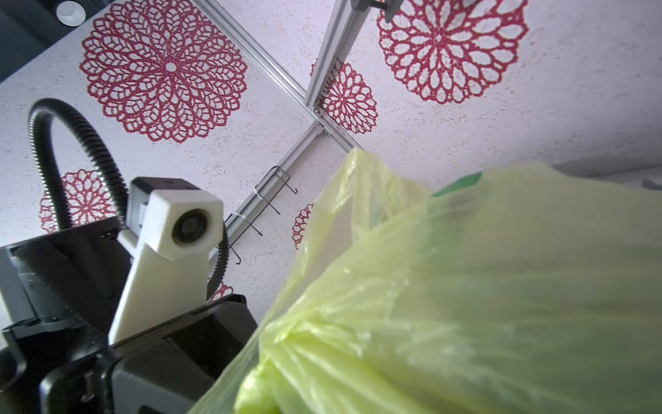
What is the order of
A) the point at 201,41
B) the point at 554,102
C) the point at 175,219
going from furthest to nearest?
the point at 201,41 > the point at 554,102 > the point at 175,219

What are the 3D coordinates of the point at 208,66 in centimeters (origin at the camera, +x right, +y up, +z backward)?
(-33.0, 35.1, -63.7)

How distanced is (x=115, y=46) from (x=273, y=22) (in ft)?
1.36

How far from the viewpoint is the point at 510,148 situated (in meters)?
0.39

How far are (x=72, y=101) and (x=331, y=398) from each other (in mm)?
829

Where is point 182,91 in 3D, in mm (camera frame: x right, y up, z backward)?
(-388, 276, -615)

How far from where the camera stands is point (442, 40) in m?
0.34

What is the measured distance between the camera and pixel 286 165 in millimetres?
645

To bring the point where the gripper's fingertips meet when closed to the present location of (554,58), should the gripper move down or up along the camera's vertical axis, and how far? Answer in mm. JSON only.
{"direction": "up", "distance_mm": 211}

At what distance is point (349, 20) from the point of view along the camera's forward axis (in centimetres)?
38.2

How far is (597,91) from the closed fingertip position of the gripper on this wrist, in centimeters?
40.2

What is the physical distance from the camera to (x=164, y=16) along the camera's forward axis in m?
0.62

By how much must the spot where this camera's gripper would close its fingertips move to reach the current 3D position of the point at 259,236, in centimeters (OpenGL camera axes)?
(-19.0, -3.5, -53.9)

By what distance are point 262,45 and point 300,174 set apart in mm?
343

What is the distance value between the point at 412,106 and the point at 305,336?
1.563 feet

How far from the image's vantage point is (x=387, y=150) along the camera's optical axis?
62.7 cm

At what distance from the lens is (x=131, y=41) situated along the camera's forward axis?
1.946ft

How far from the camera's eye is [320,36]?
0.48m

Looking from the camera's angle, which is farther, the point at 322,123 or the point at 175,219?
the point at 322,123

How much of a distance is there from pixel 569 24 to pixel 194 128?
0.72 m

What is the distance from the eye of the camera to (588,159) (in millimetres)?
328

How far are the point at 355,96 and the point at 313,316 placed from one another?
0.54 meters

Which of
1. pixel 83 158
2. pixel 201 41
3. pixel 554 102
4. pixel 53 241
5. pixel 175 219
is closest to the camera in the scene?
pixel 175 219

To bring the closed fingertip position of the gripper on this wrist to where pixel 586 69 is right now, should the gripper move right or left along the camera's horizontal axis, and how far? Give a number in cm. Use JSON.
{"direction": "right", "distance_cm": 29.5}

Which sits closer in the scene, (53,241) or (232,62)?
(53,241)

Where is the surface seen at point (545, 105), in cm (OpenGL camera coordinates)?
(29.7, 12.4, -31.5)

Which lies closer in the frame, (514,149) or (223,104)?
(514,149)
